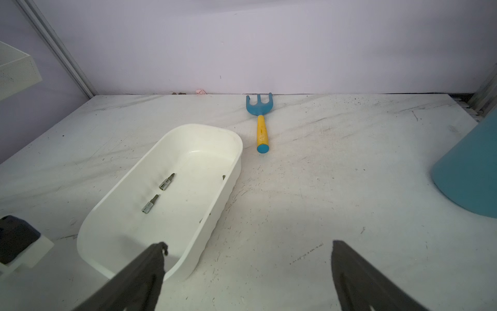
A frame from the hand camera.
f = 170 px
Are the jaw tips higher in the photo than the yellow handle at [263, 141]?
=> No.
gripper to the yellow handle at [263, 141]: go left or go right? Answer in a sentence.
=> To bring the tool in line with the yellow handle at [263, 141], nudge it right.
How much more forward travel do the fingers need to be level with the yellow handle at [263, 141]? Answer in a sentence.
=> Looking down the gripper's axis, the fingertips are behind the yellow handle at [263, 141] by 26.6 cm.
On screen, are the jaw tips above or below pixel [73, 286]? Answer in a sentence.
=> In the picture, the jaw tips are above pixel [73, 286].
